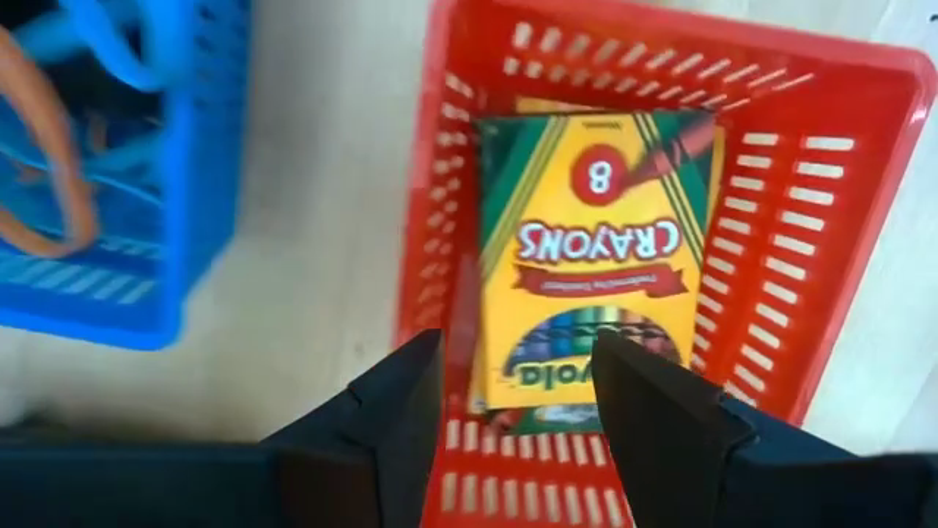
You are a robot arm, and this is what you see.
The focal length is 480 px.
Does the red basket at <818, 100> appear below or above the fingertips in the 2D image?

In the 2D image, the red basket at <818, 100> is above the fingertips.

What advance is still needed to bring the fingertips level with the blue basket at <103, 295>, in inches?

Looks like 0.9 in.

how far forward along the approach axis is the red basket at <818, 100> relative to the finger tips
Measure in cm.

3.2 cm from the fingertips.

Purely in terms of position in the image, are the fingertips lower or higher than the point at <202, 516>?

In the image, the fingertips appear higher than the point at <202, 516>.

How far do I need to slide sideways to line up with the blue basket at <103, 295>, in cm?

For the blue basket at <103, 295>: 11.2 cm left.

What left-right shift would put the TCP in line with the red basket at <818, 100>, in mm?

I'd say 79 mm right.

